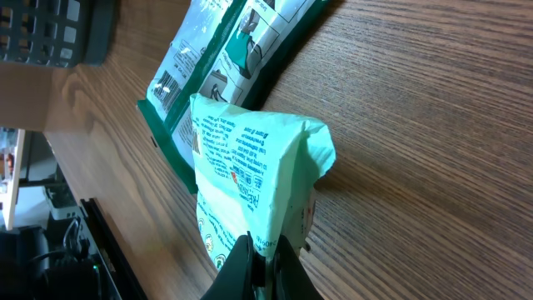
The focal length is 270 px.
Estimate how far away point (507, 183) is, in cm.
11.9
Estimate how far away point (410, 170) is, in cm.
14.4
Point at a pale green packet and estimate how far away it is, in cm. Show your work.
Pixel: (263, 152)
Endpoints: (261, 112), (270, 256)
Apparent size = √((270 − 261)² + (256 − 112)²) = 144 px
Real size ≈ 4.9 cm
Depth = focal length × real size ÷ apparent size = 270 × 4.9 ÷ 144 = 9.2 cm
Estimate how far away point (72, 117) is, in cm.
53.5
